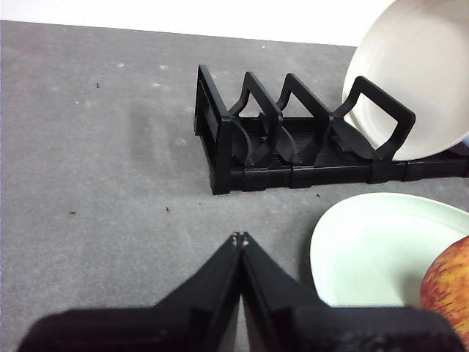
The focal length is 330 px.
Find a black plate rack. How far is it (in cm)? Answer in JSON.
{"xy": [266, 150], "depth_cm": 31.2}
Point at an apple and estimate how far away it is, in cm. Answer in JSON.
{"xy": [445, 284], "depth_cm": 20.4}
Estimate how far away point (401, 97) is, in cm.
38.6
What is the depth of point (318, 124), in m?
0.319
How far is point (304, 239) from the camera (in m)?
0.281
